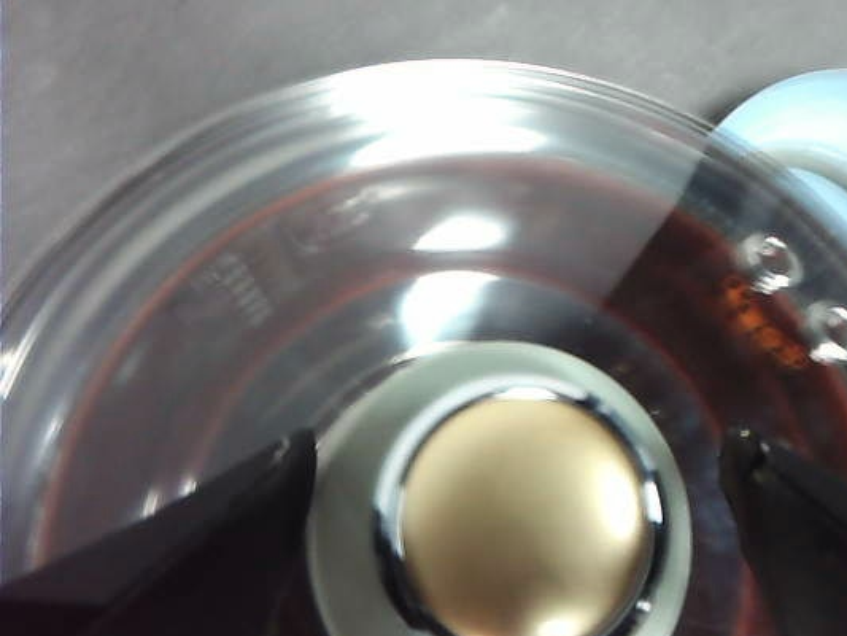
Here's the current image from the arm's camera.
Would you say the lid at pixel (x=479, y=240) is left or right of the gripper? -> left
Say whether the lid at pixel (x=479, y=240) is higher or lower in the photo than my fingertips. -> higher
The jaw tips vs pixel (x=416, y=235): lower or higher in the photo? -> lower
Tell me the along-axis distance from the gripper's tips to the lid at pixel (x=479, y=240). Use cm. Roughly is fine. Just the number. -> 9
